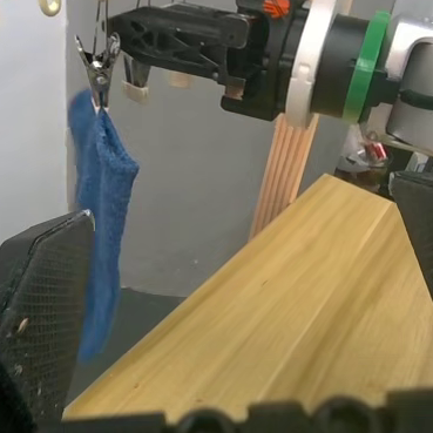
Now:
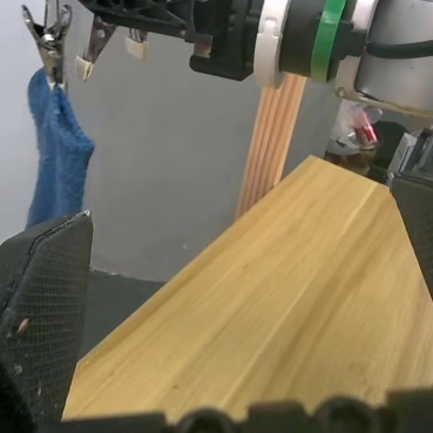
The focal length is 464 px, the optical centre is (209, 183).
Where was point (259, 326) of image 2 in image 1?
[279, 342]
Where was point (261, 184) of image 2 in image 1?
[277, 202]
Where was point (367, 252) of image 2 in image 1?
[383, 271]
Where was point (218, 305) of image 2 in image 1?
[238, 321]
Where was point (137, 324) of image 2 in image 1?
[160, 338]
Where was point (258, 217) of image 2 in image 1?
[276, 234]
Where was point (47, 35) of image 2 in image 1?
[95, 62]
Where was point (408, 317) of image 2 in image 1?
[425, 336]
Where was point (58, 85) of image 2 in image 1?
[103, 108]
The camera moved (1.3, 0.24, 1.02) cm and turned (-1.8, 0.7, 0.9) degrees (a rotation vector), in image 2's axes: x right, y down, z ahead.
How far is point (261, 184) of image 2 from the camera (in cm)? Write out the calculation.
In image 1: (277, 202)
Lens distortion: small
Without the rotation = (277, 202) rotated by (1.8, -0.7, -0.9) degrees = (271, 186)
Shift in x = 271 − 261 = 10 px
Pixels from centre = 271 − 209 = 62 px
Depth = (focal length × move right − pixels from centre × move ahead) ÷ shift = (464 × 1.3 − 62 × 1.02) ÷ 10 = (603.2 − 63.24) ÷ 10 = 539.96 ÷ 10 = 54.0 cm
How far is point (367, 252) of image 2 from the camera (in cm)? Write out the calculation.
In image 1: (383, 271)
Lens distortion: small
Without the rotation = (383, 271) rotated by (1.8, -0.7, -0.9) degrees = (377, 253)
Shift in x = 377 − 367 = 10 px
Pixels from centre = 377 − 209 = 168 px
Depth = (focal length × move right − pixels from centre × move ahead) ÷ shift = (464 × 1.3 − 168 × 1.02) ÷ 10 = (603.2 − 171.36) ÷ 10 = 431.84 ÷ 10 = 43.2 cm
